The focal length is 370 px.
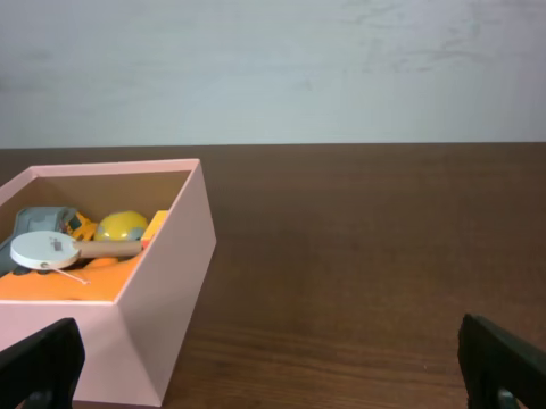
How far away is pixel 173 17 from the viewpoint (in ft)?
1.822

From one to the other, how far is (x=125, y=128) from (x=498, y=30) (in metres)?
0.607

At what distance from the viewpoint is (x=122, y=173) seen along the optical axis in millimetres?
366

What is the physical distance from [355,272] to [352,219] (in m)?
0.086

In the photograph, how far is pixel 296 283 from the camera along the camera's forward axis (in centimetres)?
34.5

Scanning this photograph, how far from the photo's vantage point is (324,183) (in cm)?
49.7

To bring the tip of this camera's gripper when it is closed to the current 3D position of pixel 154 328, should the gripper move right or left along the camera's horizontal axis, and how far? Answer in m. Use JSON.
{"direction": "left", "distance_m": 0.077}

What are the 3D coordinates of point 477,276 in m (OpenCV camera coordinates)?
(0.181, 0.064, 0.333)

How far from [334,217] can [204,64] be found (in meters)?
0.339

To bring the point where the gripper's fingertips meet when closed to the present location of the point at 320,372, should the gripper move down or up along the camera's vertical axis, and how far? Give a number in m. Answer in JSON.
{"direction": "down", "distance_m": 0.086}

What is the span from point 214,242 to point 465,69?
429 millimetres

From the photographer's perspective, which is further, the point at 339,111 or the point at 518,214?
the point at 339,111

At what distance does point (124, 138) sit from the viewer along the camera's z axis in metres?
0.683

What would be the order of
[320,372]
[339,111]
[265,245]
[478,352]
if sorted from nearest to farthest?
1. [478,352]
2. [320,372]
3. [265,245]
4. [339,111]

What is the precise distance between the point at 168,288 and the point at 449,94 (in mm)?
490

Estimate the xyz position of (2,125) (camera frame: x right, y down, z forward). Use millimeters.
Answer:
(-543, -159, 716)

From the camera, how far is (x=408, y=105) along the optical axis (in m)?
0.567

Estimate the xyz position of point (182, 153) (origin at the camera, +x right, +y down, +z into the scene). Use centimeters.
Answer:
(-15.5, -8.7, 62.8)

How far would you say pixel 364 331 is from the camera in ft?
0.963

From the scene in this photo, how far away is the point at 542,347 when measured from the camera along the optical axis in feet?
0.886

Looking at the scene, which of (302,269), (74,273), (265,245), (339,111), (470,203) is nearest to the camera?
(74,273)

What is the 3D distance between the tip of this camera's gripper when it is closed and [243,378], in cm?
19.6

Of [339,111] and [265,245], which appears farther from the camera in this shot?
[339,111]

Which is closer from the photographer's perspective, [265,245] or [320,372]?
[320,372]

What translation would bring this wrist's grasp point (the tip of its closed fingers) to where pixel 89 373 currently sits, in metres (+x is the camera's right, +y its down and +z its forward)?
(-0.117, 0.077, 0.142)

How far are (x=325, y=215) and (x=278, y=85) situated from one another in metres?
0.257

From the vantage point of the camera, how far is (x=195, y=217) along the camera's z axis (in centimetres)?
33.9
